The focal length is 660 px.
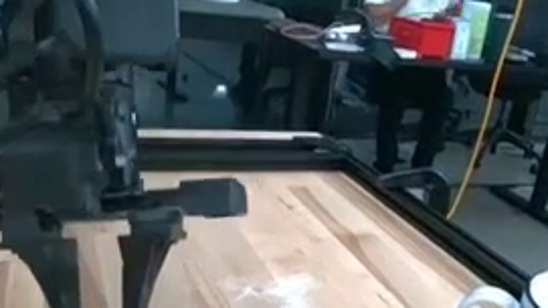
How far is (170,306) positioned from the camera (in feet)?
1.508

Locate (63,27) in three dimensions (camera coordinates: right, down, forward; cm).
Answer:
(-9.9, -5.9, 31.6)

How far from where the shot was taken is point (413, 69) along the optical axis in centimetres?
282.8

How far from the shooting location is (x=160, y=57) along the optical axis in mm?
321

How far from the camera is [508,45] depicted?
2834 mm

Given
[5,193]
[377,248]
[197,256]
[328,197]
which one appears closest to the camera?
[5,193]

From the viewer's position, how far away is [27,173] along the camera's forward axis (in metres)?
0.317

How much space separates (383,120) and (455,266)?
7.900 feet

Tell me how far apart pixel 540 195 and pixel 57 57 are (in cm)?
337.2

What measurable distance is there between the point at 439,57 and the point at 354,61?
0.358 meters

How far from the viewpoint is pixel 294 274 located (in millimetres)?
535

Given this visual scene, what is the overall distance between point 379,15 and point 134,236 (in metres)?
2.535

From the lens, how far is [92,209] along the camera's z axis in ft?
1.095

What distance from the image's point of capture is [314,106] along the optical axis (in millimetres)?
2942

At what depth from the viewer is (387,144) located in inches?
117.99

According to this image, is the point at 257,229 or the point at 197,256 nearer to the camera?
the point at 197,256

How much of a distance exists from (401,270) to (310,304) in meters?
0.114

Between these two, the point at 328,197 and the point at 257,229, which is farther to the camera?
the point at 328,197

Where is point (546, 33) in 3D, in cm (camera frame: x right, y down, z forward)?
(133.0, -57.6, 334.4)

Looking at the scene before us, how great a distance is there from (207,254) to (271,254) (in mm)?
57

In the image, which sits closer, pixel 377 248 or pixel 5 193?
pixel 5 193

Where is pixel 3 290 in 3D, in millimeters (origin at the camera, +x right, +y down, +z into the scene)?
(-194, 97, 455)

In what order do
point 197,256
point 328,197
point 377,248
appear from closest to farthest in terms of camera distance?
point 197,256 → point 377,248 → point 328,197
